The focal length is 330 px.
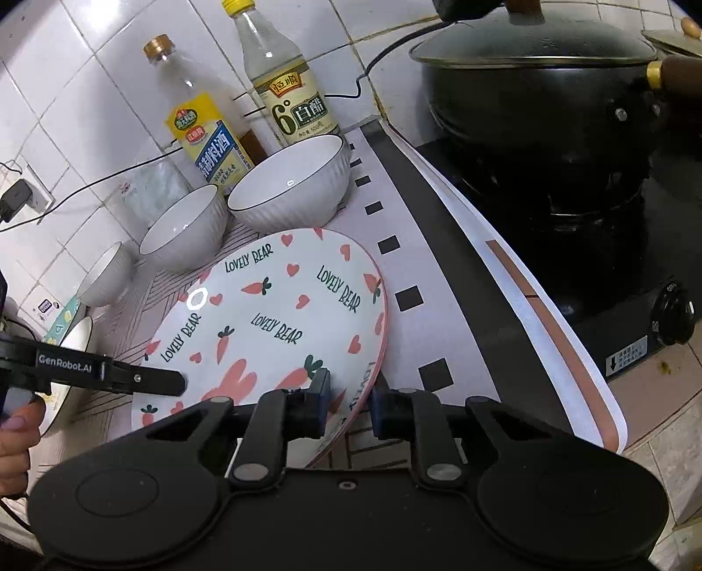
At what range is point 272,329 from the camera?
23.1 centimetres

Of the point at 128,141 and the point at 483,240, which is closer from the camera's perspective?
the point at 483,240

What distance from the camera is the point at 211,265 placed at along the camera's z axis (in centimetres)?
35.3

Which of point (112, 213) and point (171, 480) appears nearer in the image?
point (171, 480)

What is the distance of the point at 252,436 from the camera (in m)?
0.070

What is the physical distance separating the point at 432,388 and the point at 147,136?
49.1cm

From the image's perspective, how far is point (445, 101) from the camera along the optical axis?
25.1 centimetres

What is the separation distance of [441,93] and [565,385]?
0.861 feet

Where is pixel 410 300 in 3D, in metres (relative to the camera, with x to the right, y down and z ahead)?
(0.039, -0.003, 0.209)

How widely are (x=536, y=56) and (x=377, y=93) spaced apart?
0.295 meters

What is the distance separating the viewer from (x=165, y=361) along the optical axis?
0.767 feet

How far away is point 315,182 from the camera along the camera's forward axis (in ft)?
0.808

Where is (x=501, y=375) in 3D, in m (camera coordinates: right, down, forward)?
(0.079, 0.037, 0.154)

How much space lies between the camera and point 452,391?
160mm

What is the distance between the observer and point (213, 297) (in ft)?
0.864

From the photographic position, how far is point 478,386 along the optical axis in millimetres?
156

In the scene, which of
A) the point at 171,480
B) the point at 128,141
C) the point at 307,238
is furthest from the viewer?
the point at 128,141

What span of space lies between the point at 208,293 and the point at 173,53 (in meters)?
0.295

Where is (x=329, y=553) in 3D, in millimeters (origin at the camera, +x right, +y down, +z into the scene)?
(-3, 37, 39)

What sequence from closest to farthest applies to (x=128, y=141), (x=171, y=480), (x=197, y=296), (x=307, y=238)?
(x=171, y=480) < (x=307, y=238) < (x=197, y=296) < (x=128, y=141)

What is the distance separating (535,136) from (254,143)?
12.59 inches

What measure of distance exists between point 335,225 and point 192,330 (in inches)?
6.26

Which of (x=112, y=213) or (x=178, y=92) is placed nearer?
(x=178, y=92)
